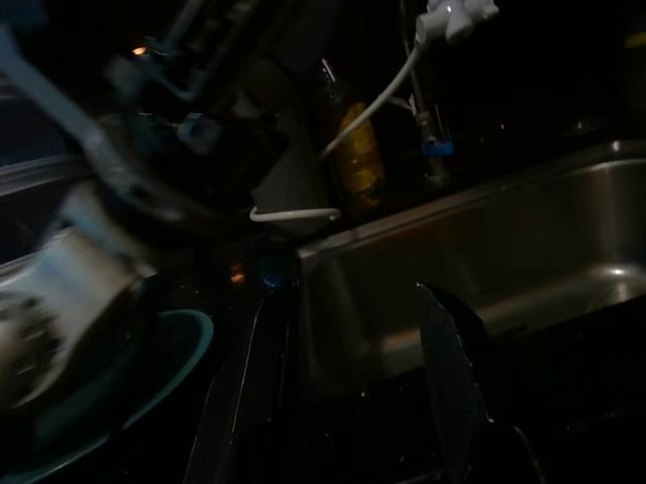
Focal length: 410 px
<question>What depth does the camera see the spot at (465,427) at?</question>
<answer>71 mm, roughly.</answer>
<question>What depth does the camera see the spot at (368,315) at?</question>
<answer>610 mm, roughly.</answer>
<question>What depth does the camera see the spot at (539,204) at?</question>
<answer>601 mm, roughly.</answer>
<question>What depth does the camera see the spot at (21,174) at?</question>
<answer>504 mm, roughly.</answer>
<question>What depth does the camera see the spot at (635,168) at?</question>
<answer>553 mm, roughly.</answer>
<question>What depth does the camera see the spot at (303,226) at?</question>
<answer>594 mm, roughly.</answer>
